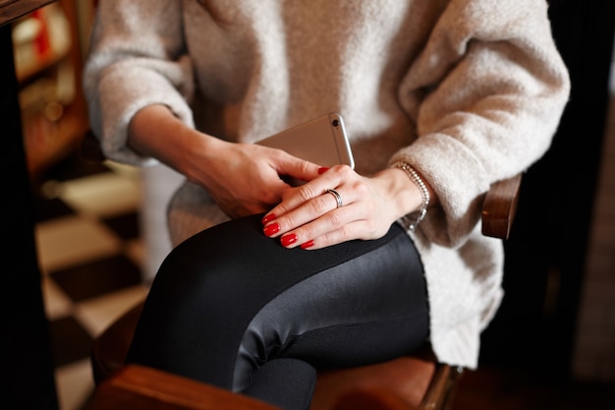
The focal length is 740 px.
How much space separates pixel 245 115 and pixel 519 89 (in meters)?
0.37

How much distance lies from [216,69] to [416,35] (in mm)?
291

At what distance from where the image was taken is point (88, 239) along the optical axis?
2.38 metres

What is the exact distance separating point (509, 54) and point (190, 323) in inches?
21.2

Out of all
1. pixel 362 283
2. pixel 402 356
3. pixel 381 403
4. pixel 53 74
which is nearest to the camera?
pixel 381 403

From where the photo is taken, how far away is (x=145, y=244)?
5.90 feet

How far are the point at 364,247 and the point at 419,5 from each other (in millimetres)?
352

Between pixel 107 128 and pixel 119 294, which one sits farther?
pixel 119 294

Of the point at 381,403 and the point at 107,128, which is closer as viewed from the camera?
the point at 381,403

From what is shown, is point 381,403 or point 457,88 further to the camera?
point 457,88

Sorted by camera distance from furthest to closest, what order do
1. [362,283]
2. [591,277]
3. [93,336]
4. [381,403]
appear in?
[93,336] → [591,277] → [362,283] → [381,403]

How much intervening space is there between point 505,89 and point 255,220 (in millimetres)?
379

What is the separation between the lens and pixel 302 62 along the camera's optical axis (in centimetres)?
101

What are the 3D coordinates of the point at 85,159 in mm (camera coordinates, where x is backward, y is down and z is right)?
(-1088, -67, -328)

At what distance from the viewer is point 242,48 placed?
3.34 ft

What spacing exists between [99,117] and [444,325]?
1.88 ft

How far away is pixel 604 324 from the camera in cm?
159

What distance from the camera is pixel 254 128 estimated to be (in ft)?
3.36

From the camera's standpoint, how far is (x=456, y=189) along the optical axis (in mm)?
857

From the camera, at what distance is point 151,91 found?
99cm

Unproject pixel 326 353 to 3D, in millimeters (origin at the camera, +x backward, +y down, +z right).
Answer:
(-819, 165, 21)

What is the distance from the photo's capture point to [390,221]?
831 mm

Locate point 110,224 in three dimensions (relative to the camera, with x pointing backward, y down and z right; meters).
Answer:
(-2.48, 0.07, -0.66)
